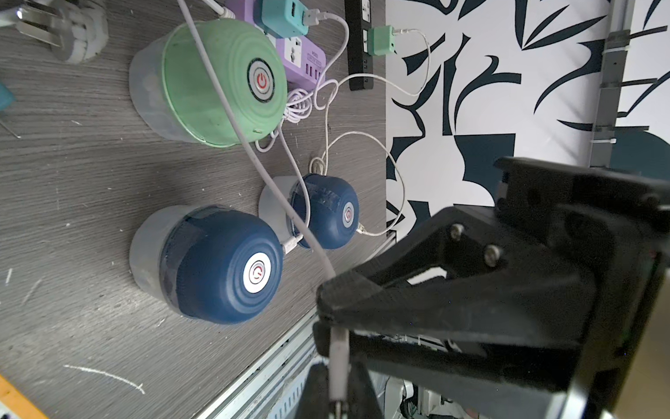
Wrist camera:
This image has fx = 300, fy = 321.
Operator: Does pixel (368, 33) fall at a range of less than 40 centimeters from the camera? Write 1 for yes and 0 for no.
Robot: 0
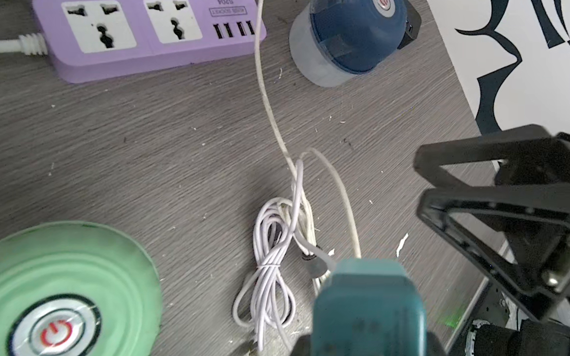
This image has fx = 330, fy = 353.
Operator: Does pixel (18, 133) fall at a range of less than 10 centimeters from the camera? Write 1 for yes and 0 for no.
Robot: 0
